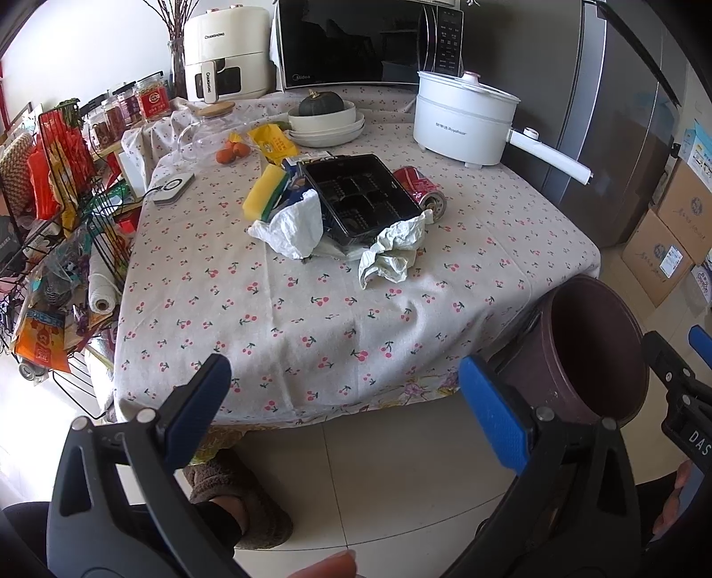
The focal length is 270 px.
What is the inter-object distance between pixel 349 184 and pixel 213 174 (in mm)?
321

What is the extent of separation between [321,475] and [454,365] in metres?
0.321

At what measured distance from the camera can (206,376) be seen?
8.8cm

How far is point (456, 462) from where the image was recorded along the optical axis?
411mm

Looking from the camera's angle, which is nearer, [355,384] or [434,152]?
[355,384]

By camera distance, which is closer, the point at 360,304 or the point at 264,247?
the point at 360,304

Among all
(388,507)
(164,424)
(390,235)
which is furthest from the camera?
(388,507)

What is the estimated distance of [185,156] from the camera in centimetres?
54.5

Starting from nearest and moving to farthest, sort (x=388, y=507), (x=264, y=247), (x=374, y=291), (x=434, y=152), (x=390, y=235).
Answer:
(x=390, y=235), (x=374, y=291), (x=264, y=247), (x=388, y=507), (x=434, y=152)

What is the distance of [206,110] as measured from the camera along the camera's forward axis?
42.9 cm

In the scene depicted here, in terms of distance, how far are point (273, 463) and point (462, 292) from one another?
17.75 inches

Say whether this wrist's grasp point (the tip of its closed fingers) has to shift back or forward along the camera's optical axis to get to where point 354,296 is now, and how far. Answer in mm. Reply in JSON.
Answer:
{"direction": "forward", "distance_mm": 154}

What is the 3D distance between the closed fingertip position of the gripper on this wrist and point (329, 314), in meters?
0.137

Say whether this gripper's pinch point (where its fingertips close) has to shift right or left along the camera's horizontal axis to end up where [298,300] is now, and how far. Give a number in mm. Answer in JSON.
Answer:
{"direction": "left", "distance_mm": 48}

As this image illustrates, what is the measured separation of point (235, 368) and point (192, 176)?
42.0 centimetres

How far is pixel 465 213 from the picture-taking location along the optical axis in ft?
1.214

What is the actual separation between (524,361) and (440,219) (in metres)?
0.243

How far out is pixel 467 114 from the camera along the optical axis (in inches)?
16.21

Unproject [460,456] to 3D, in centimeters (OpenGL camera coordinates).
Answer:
(22.6, -34.4, -41.8)

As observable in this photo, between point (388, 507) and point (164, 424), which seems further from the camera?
point (388, 507)

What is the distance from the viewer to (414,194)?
324mm

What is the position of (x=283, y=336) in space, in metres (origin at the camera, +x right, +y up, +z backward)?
(-0.056, -0.052, -0.242)

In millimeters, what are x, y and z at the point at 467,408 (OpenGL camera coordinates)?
(254, -266, -480)

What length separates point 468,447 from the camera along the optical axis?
16.79 inches

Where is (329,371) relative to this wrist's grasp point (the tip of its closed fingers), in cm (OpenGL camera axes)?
(-1.4, -5.5, -13.0)

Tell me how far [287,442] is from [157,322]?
0.345 meters

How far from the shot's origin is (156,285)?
0.291 meters
